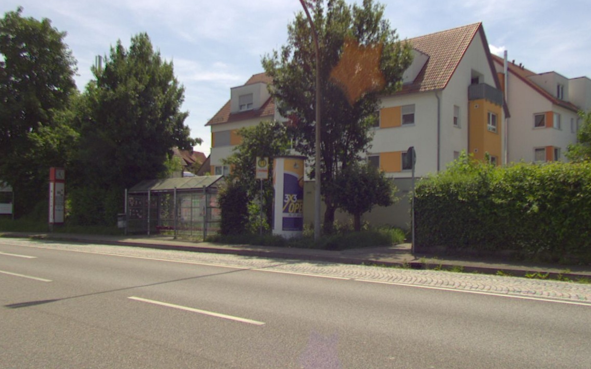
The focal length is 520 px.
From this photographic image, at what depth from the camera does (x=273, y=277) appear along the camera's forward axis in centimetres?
1069

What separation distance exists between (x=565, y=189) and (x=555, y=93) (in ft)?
122

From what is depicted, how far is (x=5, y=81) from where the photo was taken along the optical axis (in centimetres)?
3439

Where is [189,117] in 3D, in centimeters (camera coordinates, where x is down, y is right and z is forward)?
(-344, -558, 2694)

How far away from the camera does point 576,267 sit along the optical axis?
11.7 m

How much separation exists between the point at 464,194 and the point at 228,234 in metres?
10.2

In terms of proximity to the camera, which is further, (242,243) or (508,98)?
(508,98)

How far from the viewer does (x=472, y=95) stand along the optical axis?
33699mm

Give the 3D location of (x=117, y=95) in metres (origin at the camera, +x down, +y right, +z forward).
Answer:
(-4.29, -8.83, 25.43)

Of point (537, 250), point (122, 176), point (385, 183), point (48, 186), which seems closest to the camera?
point (537, 250)

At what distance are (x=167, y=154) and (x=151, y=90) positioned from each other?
3349mm

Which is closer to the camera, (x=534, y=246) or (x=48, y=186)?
(x=534, y=246)

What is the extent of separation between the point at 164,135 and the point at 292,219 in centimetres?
1138

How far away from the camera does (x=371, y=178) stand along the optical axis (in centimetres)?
1774

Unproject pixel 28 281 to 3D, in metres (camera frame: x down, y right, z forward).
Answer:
(1.95, -5.48, 10.41)

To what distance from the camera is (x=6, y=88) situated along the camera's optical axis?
113ft

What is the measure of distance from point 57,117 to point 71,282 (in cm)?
2451

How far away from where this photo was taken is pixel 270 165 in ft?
66.0

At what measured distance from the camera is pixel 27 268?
12897 millimetres

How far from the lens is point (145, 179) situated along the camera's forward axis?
86.9 ft

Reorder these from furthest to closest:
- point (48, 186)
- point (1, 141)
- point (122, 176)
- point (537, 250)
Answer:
point (1, 141) > point (48, 186) > point (122, 176) > point (537, 250)

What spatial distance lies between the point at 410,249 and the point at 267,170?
20.3 ft

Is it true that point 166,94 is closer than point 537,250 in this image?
No
